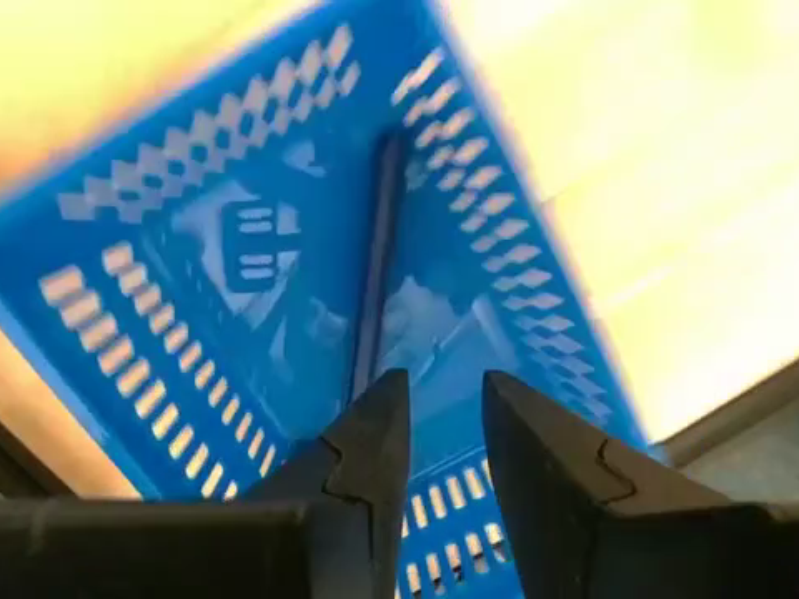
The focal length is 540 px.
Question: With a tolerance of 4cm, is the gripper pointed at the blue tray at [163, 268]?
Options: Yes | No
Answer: No

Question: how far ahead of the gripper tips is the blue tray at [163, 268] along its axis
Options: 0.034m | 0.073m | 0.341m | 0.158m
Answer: 0.073m

